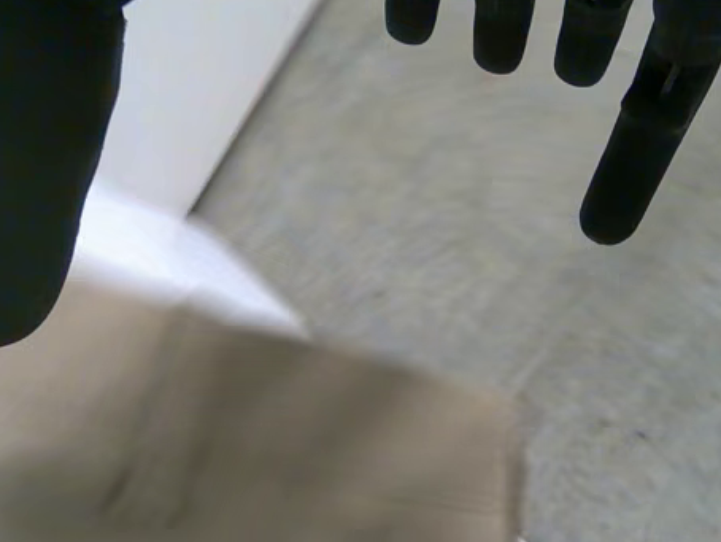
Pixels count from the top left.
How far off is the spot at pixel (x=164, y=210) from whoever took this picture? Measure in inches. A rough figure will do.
38 in
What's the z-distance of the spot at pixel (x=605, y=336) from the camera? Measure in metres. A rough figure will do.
0.65 m
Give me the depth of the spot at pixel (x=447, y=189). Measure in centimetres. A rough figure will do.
78 cm
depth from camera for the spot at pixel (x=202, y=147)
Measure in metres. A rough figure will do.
0.95 m
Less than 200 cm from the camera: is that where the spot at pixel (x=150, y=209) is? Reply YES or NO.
YES
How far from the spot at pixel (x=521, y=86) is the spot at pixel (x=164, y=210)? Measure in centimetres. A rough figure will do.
55 cm
